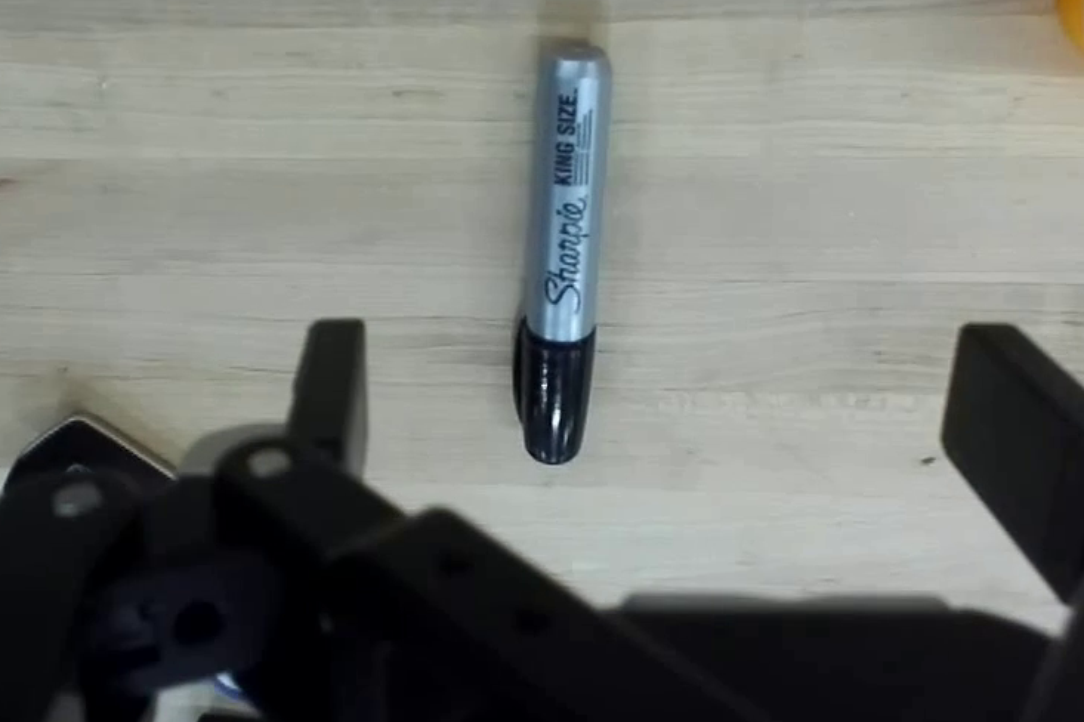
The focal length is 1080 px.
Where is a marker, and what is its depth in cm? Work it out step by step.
Pixel: (552, 360)
Opposite edges: (527, 249), (597, 255)
Apparent size = sqrt((597 - 527)**2 + (255 - 249)**2) = 70 px
Real size ~ 2.1 cm
Depth = focal length * real size / apparent size = 1080 * 2.1 / 70 = 32.4 cm
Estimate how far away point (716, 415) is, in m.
0.369
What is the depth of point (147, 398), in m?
0.392
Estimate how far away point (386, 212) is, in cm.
34.7
